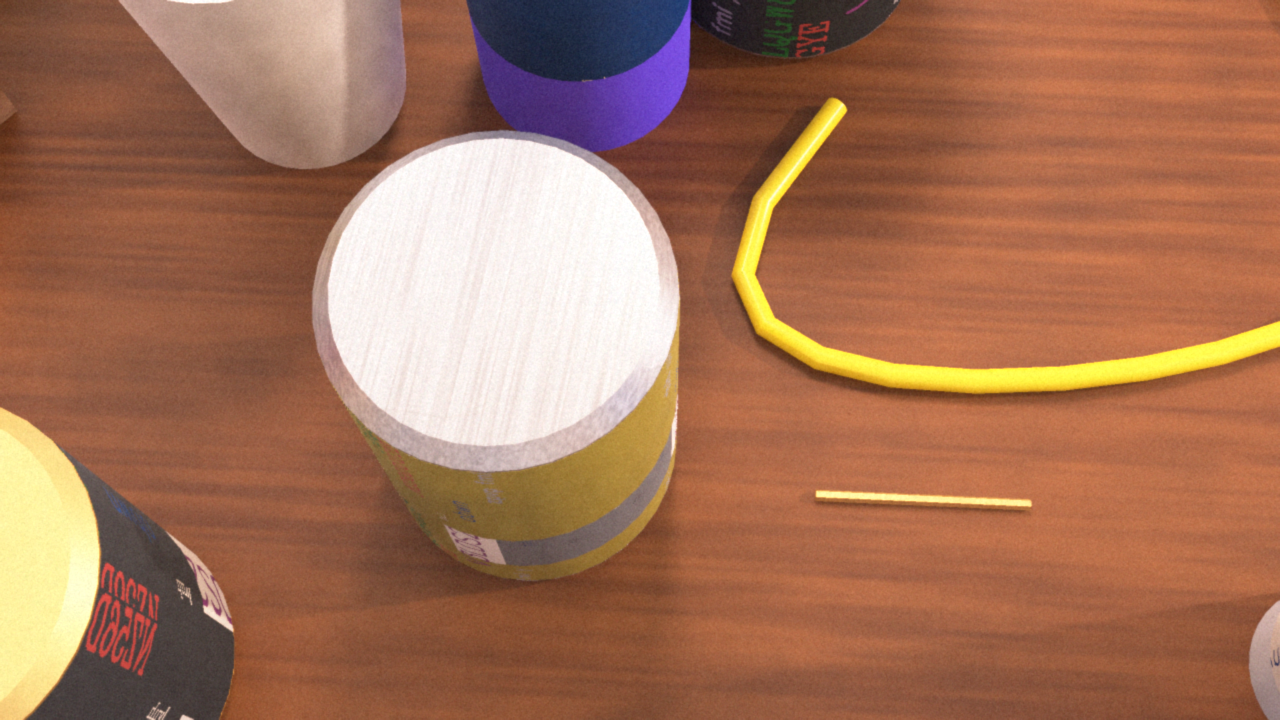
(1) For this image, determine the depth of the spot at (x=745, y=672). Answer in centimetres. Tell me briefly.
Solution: About 39.8 centimeters.
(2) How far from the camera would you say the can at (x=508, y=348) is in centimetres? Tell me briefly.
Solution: The depth is 31.1 centimeters.
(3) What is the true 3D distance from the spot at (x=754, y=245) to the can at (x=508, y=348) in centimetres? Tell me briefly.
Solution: It's about 13.6 centimeters.
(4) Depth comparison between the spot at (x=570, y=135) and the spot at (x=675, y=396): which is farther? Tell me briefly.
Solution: The spot at (x=570, y=135) is further.
